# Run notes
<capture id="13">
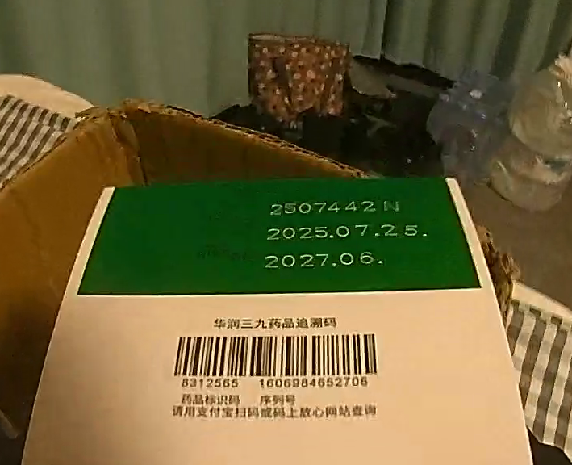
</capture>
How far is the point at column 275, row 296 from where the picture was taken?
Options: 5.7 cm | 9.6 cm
9.6 cm

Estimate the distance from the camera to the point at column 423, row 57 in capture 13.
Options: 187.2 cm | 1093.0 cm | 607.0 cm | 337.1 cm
187.2 cm

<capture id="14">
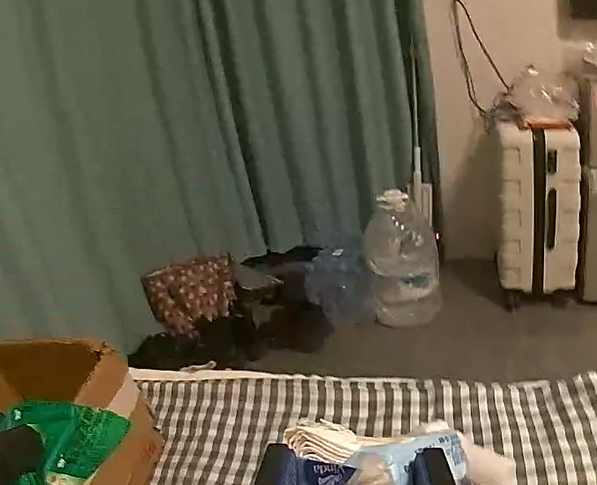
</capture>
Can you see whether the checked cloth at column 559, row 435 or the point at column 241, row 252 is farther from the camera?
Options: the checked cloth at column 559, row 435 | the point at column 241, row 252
the point at column 241, row 252

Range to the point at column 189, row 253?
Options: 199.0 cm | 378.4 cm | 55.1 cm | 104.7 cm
199.0 cm

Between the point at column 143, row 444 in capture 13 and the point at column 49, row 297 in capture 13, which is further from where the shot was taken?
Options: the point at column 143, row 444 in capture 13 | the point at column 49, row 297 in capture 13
the point at column 49, row 297 in capture 13

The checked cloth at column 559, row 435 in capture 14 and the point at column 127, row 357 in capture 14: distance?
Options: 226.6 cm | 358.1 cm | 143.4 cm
143.4 cm

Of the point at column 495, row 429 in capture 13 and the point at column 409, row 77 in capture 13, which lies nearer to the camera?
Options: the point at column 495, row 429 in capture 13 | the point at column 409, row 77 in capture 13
the point at column 495, row 429 in capture 13

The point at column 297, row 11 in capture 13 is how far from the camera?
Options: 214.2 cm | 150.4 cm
150.4 cm

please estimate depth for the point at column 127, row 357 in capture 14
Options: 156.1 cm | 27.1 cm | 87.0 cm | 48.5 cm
156.1 cm

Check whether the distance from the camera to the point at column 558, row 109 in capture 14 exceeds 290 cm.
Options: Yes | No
No

